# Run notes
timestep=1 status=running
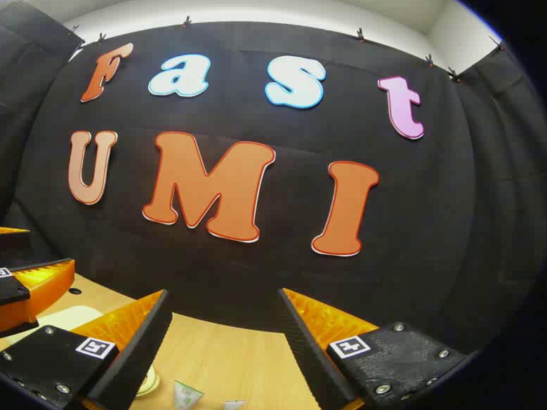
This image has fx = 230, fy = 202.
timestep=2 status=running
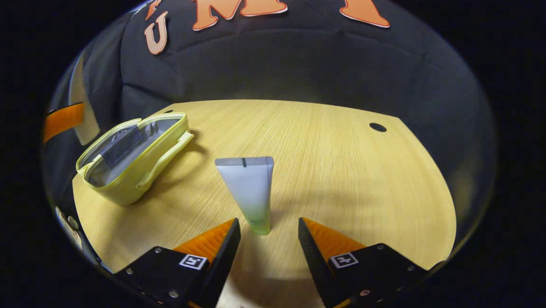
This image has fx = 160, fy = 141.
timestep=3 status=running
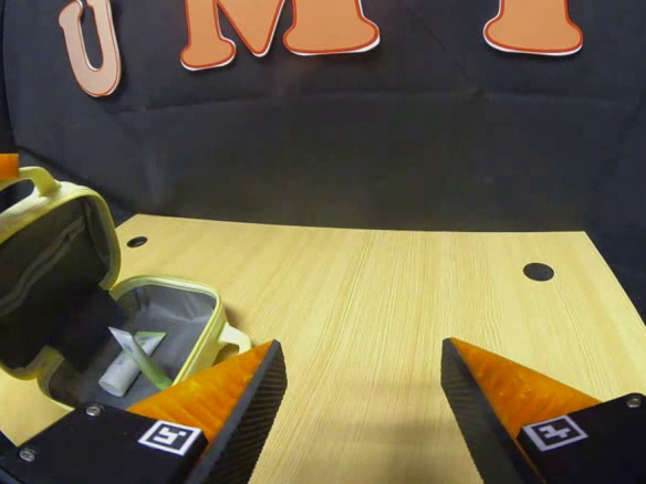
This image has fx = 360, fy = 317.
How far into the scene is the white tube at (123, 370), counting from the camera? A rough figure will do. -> 0.37 m
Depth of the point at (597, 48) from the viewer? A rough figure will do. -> 0.34 m
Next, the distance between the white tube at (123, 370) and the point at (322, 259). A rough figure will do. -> 0.40 m
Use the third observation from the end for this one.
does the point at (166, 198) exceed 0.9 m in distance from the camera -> No
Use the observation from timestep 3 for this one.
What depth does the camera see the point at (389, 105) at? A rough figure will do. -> 0.51 m
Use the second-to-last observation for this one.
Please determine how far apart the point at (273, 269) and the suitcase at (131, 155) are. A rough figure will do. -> 0.43 m
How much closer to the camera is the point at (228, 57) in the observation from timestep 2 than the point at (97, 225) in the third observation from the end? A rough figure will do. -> 0.12 m
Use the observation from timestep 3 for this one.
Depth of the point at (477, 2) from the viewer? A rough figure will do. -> 0.36 m
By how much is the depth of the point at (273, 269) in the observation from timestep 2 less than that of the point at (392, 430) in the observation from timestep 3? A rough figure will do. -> 0.21 m
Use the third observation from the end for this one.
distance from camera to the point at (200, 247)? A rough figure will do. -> 0.58 m
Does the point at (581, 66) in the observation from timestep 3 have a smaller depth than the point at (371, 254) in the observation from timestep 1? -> Yes
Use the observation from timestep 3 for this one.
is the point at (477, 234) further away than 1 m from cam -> No
